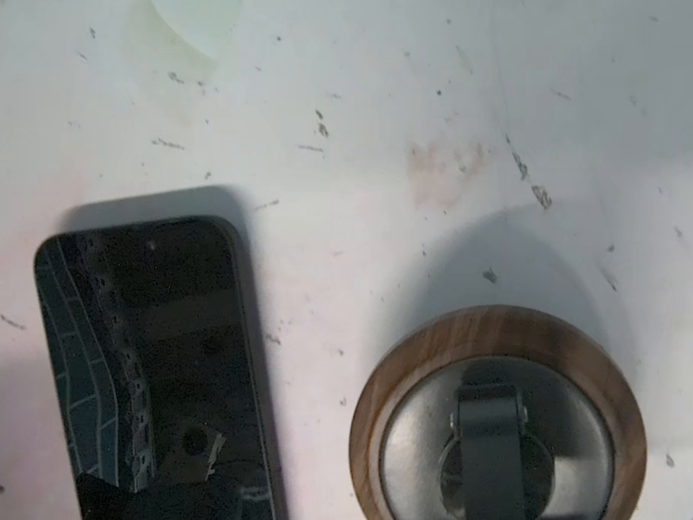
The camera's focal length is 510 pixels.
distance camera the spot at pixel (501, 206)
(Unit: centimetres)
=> 17.5 centimetres or so.
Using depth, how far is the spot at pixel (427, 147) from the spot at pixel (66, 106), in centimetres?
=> Close to 13.0 centimetres.
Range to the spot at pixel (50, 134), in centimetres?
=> That's 22.0 centimetres.
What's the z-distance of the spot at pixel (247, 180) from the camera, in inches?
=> Looks like 7.9 inches.
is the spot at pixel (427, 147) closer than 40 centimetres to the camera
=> Yes
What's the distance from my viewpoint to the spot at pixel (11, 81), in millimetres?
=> The camera is 223 millimetres from the spot at pixel (11, 81).
